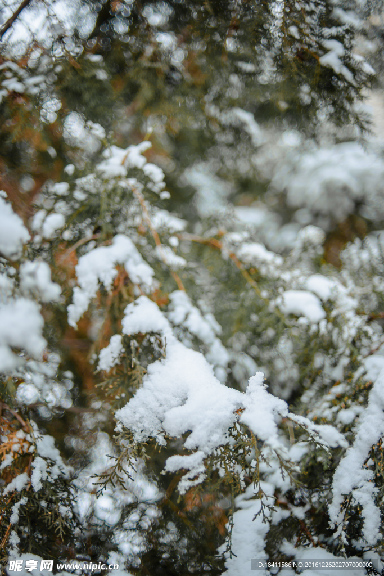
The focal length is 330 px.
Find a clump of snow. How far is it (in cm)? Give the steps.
Position in the image: (193, 400)
Edge pixels: (122, 324), (284, 451)
Size in the image = √((284 - 122)² + (451 - 324)²) = 206 px
Actual size ≈ 14.3 cm
Distance from the camera = focal length · actual size / size in the image = 330 · 14.3 / 206 = 22.9 cm
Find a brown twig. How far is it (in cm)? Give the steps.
Position in the image: (156, 235)
Edge pixels: (133, 187), (183, 289)
Size in the image = √((183 - 133)² + (289 - 187)²) = 114 px
Actual size ≈ 10.5 cm
Distance from the camera = focal length · actual size / size in the image = 330 · 10.5 / 114 = 30.4 cm
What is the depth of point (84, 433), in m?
0.386
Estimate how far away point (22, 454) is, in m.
0.260
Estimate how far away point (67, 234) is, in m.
0.313
